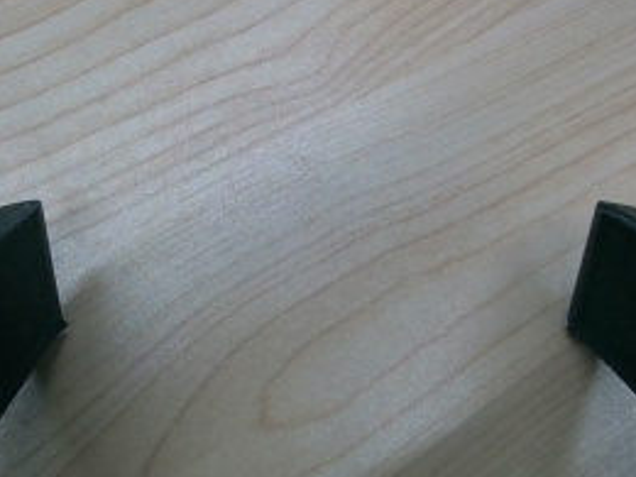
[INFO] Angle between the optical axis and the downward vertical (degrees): 23
